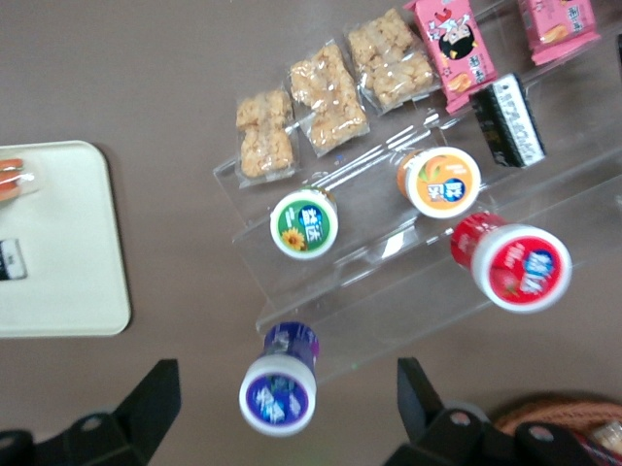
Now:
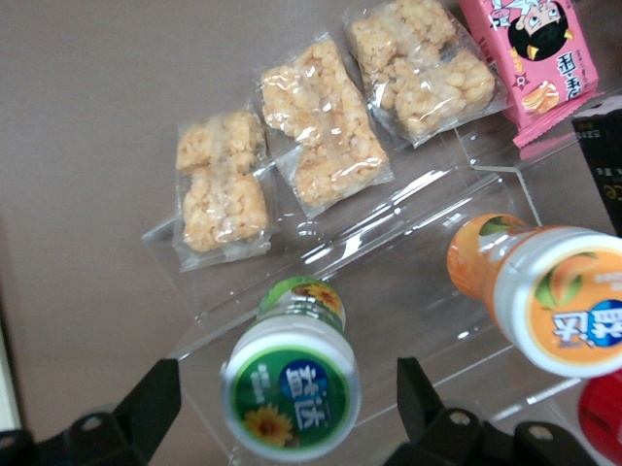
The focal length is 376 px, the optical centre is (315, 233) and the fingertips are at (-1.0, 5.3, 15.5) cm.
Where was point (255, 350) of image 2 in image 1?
[287, 201]
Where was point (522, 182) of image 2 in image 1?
[441, 131]
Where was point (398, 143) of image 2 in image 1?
[379, 111]
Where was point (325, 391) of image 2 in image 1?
[320, 221]
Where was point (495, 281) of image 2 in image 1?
[405, 174]
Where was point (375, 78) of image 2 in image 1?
[362, 69]
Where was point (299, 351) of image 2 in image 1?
[308, 201]
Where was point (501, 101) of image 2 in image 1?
[437, 84]
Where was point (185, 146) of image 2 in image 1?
[241, 111]
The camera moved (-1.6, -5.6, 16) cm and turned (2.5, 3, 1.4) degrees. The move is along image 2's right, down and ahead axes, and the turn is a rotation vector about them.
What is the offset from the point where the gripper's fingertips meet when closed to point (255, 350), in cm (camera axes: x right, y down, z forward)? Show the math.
In image 1: (287, 201)
Lens distortion: small
With the camera's turn undone = (287, 201) rotated by (-2.5, -3, -1.4) degrees = (267, 218)
Shift in y = 218 - 350 = -132 px
Pixels from centre = 218 - 233 = -15 px
Depth = (focal length × move down - pixels from centre × move ahead) / shift = (376 × (-5.6) - (-15) × 16) / (-132) = (-2105.6 - (-240)) / (-132) = -1865.6 / (-132) = 14.1 cm
Right of the camera = (x - centre x) × depth / focal length = (255 - 315) × 14.1 / 376 = -2.2 cm
Down from the camera = (y - centre y) × depth / focal length = (350 - 233) × 14.1 / 376 = 4.4 cm
Offset = (right, down, depth) - fingertips = (-2.2, 4.4, 14.1) - (-1.0, 5.3, 15.5) = (-1.2, -0.9, -1.4) cm
Between the fingers? maybe
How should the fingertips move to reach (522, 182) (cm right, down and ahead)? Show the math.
In image 1: (441, 131)
Lens distortion: small
With the camera's turn undone = (441, 131) rotated by (-2.5, -3, -1.4) degrees = (416, 147)
Shift in x = 416 - 522 = -106 px
Pixels from centre = 416 - 315 = 101 px
Depth = (focal length × move right - pixels from centre × move ahead) / shift = (376 × (-1.6) - 101 × 16) / (-106) = (-601.6 - 1616) / (-106) = -2217.6 / (-106) = 20.9 cm
Right of the camera = (x - centre x) × depth / focal length = (522 - 315) × 20.9 / 376 = 11.5 cm
Down from the camera = (y - centre y) × depth / focal length = (182 - 233) × 20.9 / 376 = -2.8 cm
Offset = (right, down, depth) - fingertips = (11.5, -2.8, 20.9) - (-1.0, 5.3, 15.5) = (12.5, -8.1, 5.4) cm
Between the fingers? no
